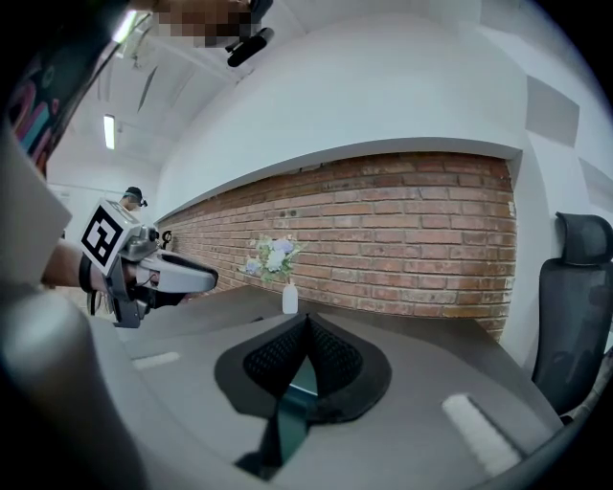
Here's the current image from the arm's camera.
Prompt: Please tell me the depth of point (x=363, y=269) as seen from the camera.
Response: 57.4 cm or so.

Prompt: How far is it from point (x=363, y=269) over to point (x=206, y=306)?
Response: Approximately 68.9 cm.

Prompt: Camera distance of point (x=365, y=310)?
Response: 55.9 cm, roughly.

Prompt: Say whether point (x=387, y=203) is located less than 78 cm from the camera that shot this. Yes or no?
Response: yes

